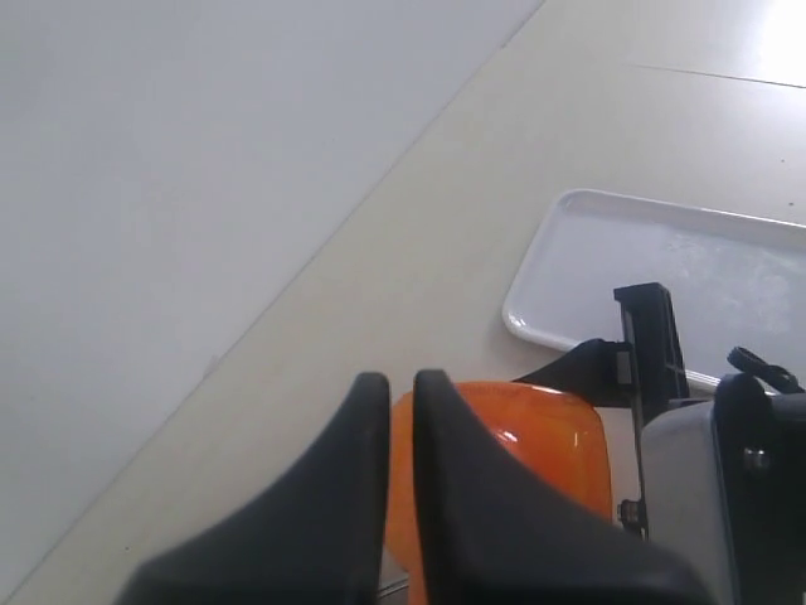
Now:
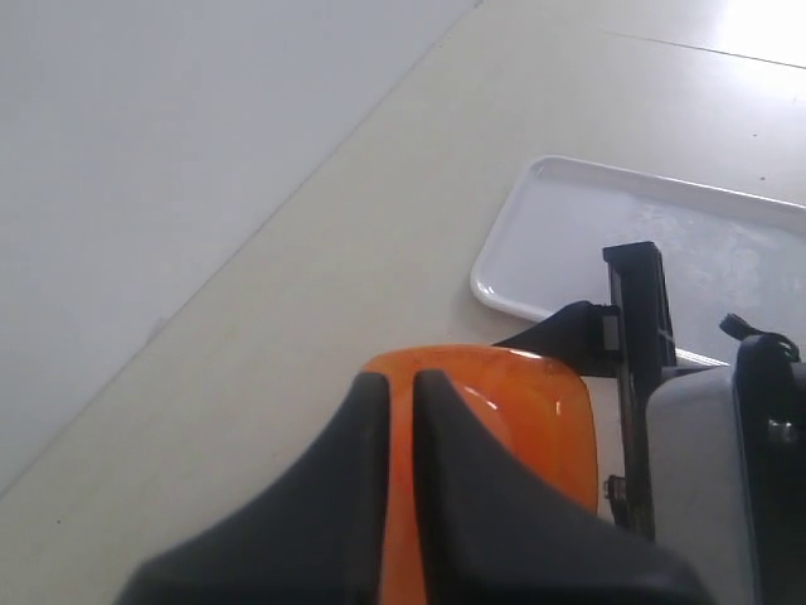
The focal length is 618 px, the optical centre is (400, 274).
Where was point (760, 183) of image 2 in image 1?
[788, 209]
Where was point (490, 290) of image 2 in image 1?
[522, 322]
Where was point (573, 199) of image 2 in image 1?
[602, 231]
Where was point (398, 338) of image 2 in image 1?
hidden
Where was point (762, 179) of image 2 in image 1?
[791, 205]
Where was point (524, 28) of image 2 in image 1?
[551, 65]
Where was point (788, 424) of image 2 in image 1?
[761, 451]
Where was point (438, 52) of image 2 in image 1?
[469, 92]
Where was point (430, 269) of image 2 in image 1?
[463, 302]
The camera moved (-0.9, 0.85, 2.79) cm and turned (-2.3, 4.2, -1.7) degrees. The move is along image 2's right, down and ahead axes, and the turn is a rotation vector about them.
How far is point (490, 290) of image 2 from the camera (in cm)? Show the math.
In image 1: (522, 322)
Lens distortion: small
Corrected for the turn = (522, 322) rotated by (2.3, -4.2, 1.7) degrees = (474, 300)
Parallax in x = 474 - 490 = -16 px
Pixels from centre = 474 - 400 = 74 px
Depth = (focal length × move right - pixels from centre × move ahead) / parallax = (618 × (-0.9) - 74 × 2.79) / (-16) = (-556.2 - 206.46) / (-16) = -762.66 / (-16) = 47.7 cm
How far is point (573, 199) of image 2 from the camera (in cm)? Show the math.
In image 1: (602, 231)
Lens distortion: small
Corrected for the turn = (602, 231) rotated by (2.3, -4.2, 1.7) degrees = (555, 212)
Parallax in x = 555 - 573 = -18 px
Pixels from centre = 555 - 400 = 155 px
Depth = (focal length × move right - pixels from centre × move ahead) / parallax = (618 × (-0.9) - 155 × 2.79) / (-18) = (-556.2 - 432.45) / (-18) = -988.65 / (-18) = 54.9 cm
